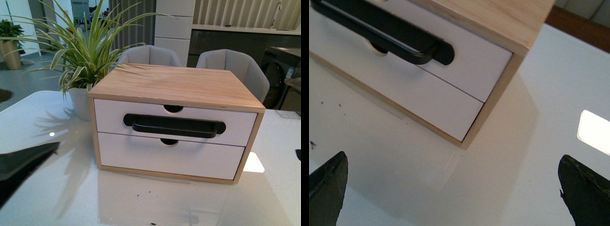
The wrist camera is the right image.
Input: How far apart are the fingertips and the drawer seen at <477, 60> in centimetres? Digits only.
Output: 18.5
